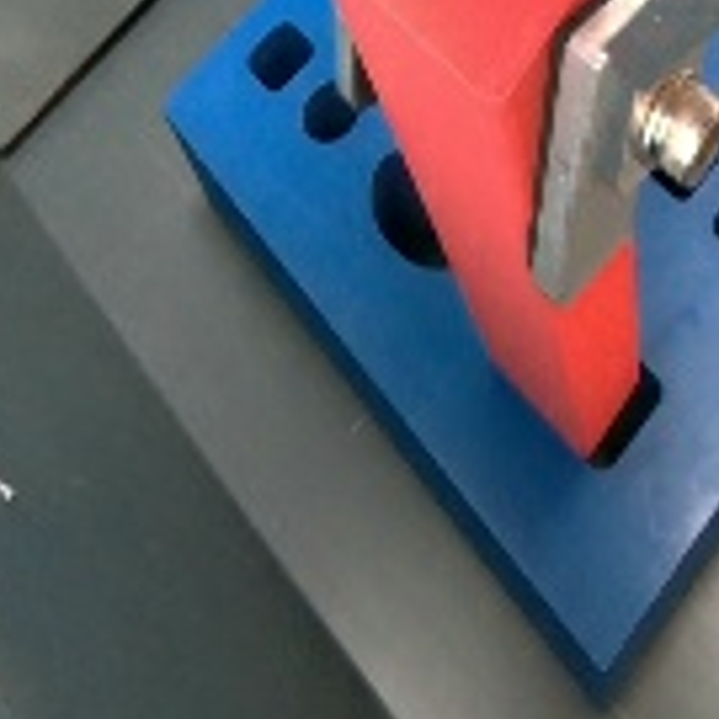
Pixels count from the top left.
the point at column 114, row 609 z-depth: 20.8 centimetres
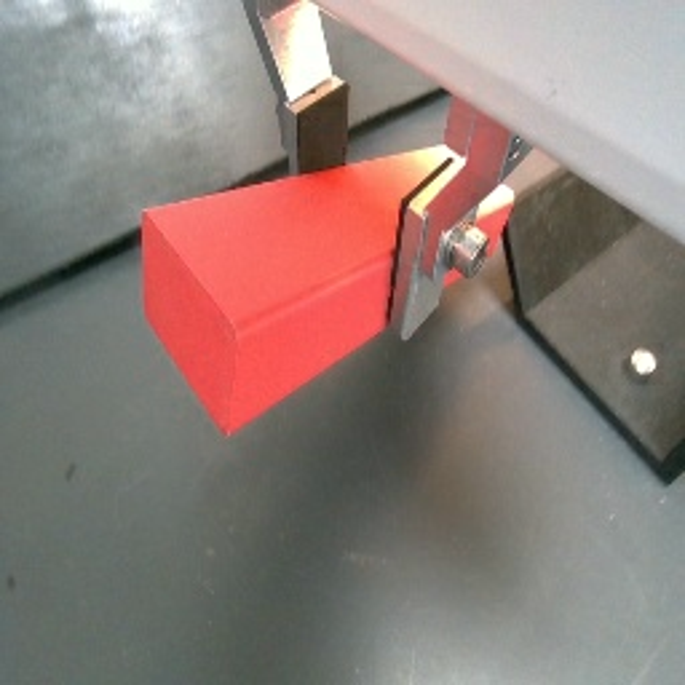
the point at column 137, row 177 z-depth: 23.0 centimetres
